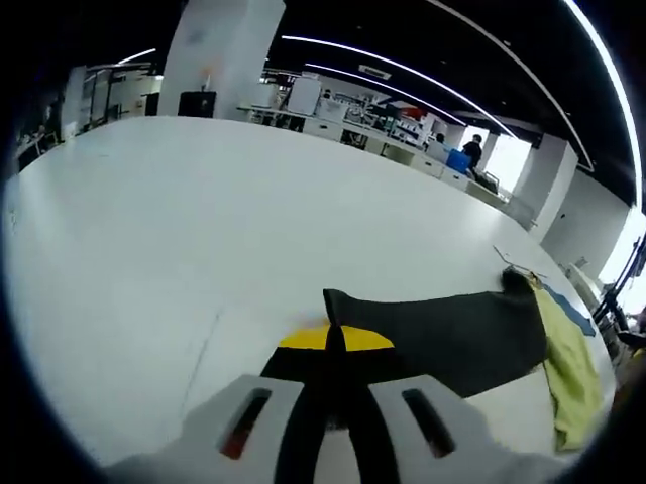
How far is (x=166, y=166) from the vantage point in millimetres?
299

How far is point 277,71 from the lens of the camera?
14.141ft

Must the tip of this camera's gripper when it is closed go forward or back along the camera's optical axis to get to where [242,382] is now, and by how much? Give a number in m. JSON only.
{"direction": "back", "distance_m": 0.067}

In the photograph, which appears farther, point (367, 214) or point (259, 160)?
point (259, 160)

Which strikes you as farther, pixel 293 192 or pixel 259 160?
pixel 259 160

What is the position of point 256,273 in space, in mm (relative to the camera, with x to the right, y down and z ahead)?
(-65, 31, 174)

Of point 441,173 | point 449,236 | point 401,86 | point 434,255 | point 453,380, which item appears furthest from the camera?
point 401,86

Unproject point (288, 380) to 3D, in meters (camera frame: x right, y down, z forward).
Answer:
(-0.016, 0.051, 0.062)

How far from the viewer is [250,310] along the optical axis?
14.1 cm

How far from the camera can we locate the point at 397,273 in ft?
0.753

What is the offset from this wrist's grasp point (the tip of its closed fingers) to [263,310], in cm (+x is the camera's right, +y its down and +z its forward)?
(-4.8, 0.3, 2.1)

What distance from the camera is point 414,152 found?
2.128 metres

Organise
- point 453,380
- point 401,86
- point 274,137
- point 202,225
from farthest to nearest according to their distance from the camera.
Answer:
point 401,86 → point 274,137 → point 202,225 → point 453,380

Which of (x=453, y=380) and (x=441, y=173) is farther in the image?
(x=441, y=173)

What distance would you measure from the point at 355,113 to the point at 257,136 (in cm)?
605.1

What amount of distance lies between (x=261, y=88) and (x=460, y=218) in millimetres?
2282

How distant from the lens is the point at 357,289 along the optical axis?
0.192m

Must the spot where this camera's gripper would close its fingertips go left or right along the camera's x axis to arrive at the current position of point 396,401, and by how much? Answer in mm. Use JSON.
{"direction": "right", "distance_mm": 23}

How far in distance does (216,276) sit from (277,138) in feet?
1.961

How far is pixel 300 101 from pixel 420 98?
5251 millimetres

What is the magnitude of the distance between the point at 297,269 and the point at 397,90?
22.287 feet

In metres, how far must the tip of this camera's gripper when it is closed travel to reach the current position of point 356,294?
0.066

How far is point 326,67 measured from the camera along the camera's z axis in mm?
4543

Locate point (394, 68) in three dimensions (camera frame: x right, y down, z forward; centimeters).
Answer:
(151.7, -418.4, 383.6)

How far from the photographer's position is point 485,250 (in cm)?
35.6

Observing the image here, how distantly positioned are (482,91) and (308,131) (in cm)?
408.7

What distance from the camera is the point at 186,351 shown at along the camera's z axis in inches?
3.68
